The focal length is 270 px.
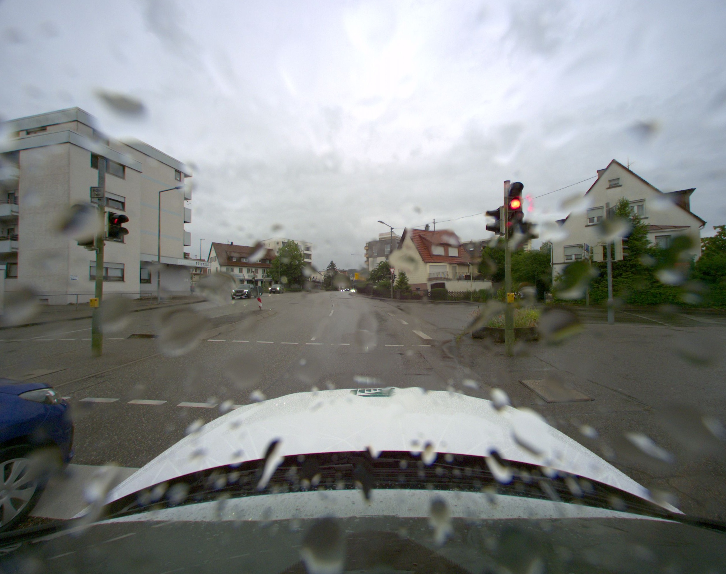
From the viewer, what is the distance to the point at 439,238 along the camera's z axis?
36.0 metres

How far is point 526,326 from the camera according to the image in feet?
22.2

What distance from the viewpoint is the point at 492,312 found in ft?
24.3

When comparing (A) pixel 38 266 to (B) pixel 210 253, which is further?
(B) pixel 210 253

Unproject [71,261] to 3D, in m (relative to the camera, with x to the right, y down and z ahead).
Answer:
(-21.96, -1.74, 20.14)

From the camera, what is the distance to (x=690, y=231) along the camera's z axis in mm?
18359

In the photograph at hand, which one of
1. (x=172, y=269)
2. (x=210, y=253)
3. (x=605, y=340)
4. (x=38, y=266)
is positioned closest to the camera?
(x=605, y=340)

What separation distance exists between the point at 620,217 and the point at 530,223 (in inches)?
792

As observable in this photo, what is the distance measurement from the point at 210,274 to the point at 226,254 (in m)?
7.09

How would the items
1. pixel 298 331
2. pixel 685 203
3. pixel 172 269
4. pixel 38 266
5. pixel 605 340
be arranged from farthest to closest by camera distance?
pixel 172 269, pixel 38 266, pixel 685 203, pixel 298 331, pixel 605 340

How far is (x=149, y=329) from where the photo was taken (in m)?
9.35

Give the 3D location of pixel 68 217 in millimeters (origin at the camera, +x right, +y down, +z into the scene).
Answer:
(-22073, -4924, 20017)

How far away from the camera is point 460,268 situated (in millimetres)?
35293

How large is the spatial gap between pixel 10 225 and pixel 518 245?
5303 cm

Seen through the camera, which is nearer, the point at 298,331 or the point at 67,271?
the point at 298,331

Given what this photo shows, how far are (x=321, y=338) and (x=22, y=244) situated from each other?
28.8 metres

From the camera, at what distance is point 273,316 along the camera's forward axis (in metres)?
13.1

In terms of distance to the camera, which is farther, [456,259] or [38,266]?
[456,259]

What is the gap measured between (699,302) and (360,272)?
5127 centimetres

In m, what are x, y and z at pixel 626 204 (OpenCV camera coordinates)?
(18.05, -5.56, 18.97)

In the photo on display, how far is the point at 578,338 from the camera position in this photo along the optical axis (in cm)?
673

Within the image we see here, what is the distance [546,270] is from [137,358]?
31.2 meters

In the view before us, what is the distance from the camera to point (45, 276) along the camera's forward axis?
20.4 metres
